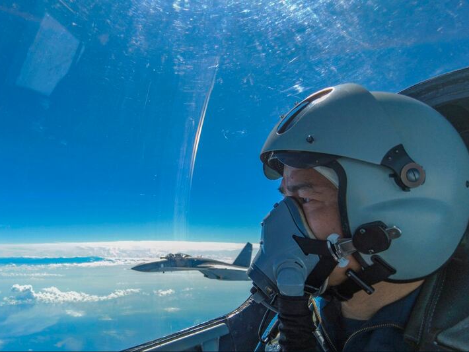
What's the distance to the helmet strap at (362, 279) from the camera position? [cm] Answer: about 54.6 cm
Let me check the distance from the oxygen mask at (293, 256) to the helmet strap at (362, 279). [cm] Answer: about 10.2 cm
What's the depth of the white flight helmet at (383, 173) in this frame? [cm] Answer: about 52.5 cm
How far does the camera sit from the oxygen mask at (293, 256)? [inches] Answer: about 21.8 in
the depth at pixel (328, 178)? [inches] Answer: about 21.8 in
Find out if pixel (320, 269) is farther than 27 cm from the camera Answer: yes
